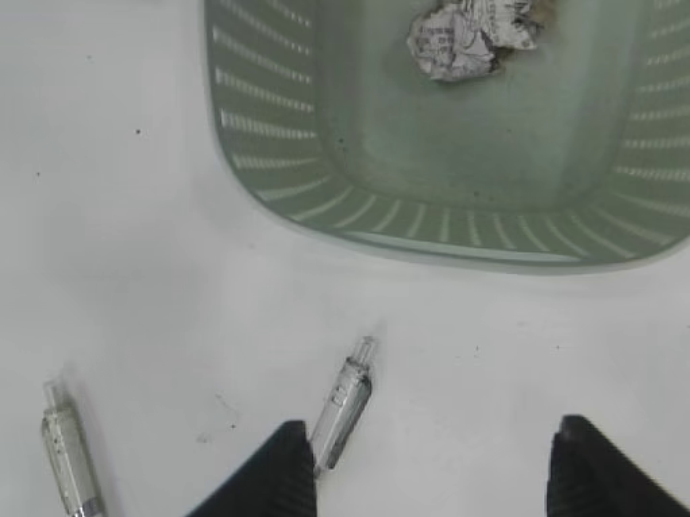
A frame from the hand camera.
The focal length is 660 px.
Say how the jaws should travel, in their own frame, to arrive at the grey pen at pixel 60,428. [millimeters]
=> Left: 153 mm, down: 93 mm and forward: 138 mm.
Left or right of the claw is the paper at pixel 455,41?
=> Right.
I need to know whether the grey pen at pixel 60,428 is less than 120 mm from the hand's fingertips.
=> No.
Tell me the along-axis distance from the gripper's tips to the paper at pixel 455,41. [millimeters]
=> Around 162 mm.
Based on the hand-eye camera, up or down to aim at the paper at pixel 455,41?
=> Up.
